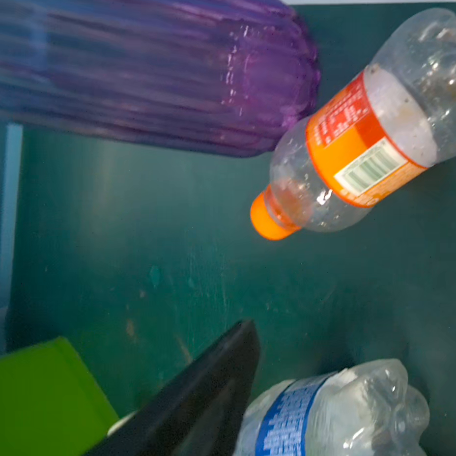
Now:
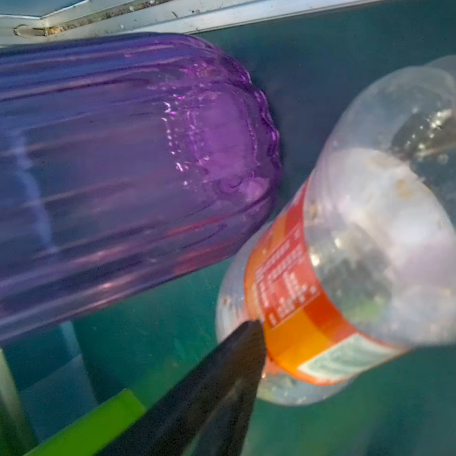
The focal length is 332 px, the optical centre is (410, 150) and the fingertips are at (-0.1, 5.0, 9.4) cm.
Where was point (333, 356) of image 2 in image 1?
[362, 162]
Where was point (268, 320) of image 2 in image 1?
[323, 141]
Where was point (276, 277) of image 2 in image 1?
[337, 113]
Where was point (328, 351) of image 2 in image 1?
[362, 155]
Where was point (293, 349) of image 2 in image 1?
[335, 159]
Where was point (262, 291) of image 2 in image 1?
[323, 125]
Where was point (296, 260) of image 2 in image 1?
[356, 98]
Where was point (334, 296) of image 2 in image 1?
[377, 113]
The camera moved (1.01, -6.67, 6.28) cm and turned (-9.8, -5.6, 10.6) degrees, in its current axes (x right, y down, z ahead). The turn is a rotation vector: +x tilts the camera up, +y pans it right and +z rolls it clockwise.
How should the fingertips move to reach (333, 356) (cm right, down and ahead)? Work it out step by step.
Match in image 1: (362, 162)
Lens distortion: small
Without the rotation = (362, 162) rotated by (9.8, 5.6, -10.6) degrees = (392, 111)
Shift in y = 111 - 356 = -245 px
Pixels from centre = 111 - 150 = -39 px
Depth = (focal length · move down - pixels from centre · move ahead) / shift = (332 · (-6.67) - (-39) · 6.28) / (-245) = (-2214.44 - (-244.92)) / (-245) = -1969.52 / (-245) = 8.0 cm
Right of the camera ≈ -1.9 cm
Down from the camera ≈ 4.7 cm
From the fingertips = (right, down, depth) - fingertips = (-1.9, 4.7, 8.0) - (-0.1, 5.0, 9.4) = (-1.8, -0.3, -1.4) cm
If I closed now, would that point be between the fingertips? yes
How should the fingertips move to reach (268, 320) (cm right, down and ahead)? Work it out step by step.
Match in image 1: (323, 141)
Lens distortion: small
Without the rotation = (323, 141) rotated by (9.8, 5.6, -10.6) degrees = (350, 98)
Shift in y = 98 - 320 = -222 px
Pixels from centre = 98 - 150 = -52 px
Depth = (focal length · move down - pixels from centre · move ahead) / shift = (332 · (-6.67) - (-52) · 6.28) / (-222) = (-2214.44 - (-326.56)) / (-222) = -1887.88 / (-222) = 8.5 cm
Right of the camera ≈ -3.6 cm
Down from the camera ≈ 4.1 cm
From the fingertips = (right, down, depth) - fingertips = (-3.6, 4.1, 8.5) - (-0.1, 5.0, 9.4) = (-3.5, -0.9, -0.9) cm
If I closed now, would that point be between the fingertips? maybe
